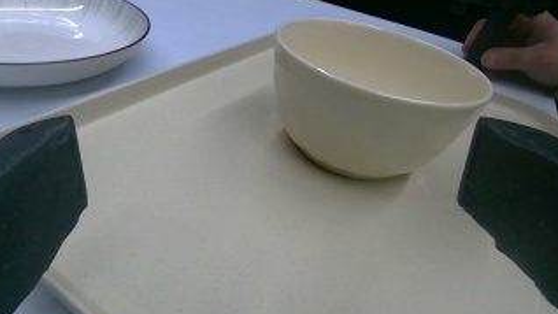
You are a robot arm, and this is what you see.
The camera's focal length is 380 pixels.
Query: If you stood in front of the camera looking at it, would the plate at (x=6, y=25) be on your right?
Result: Yes
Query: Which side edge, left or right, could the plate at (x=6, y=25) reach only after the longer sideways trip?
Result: Right
